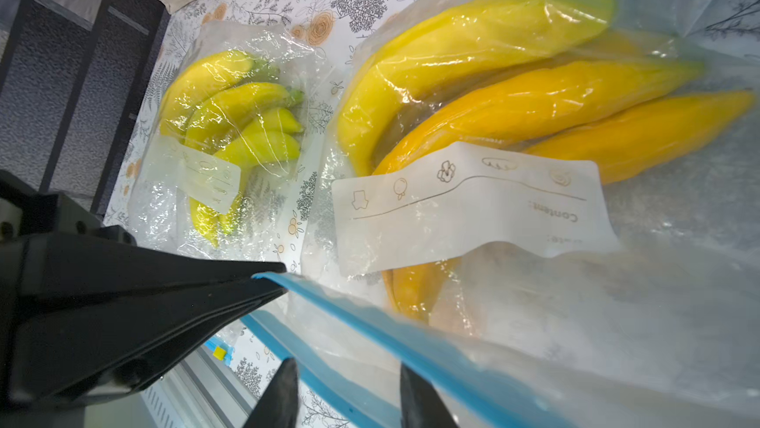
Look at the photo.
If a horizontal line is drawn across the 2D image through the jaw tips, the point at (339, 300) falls above it.
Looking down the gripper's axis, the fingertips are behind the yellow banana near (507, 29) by 11.9 cm.
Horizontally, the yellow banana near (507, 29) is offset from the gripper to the right.
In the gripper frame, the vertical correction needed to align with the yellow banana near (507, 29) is 9.6 cm up.
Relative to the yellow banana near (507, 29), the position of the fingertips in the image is lower.
